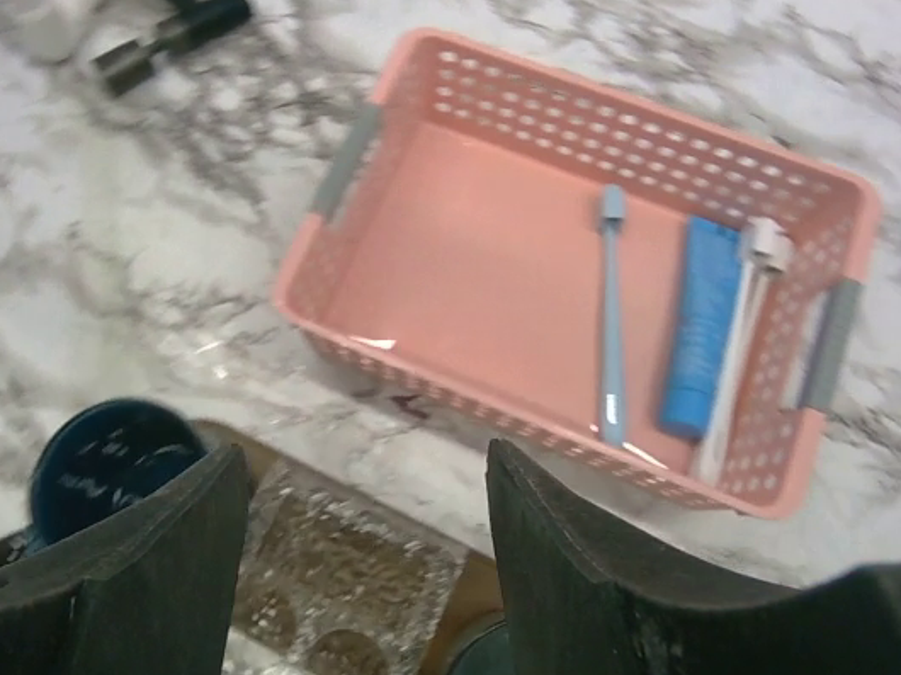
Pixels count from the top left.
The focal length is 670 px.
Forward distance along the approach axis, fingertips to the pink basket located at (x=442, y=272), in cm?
Still 26.3 centimetres.

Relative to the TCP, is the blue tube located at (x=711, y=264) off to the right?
yes

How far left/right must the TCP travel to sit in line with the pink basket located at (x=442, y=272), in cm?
About 4.1 centimetres to the right.

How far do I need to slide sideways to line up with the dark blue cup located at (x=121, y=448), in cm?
From here, 13.9 centimetres to the left.

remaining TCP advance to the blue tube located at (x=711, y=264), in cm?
The blue tube located at (x=711, y=264) is 25.1 centimetres ahead.

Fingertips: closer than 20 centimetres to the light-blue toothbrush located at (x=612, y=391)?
no

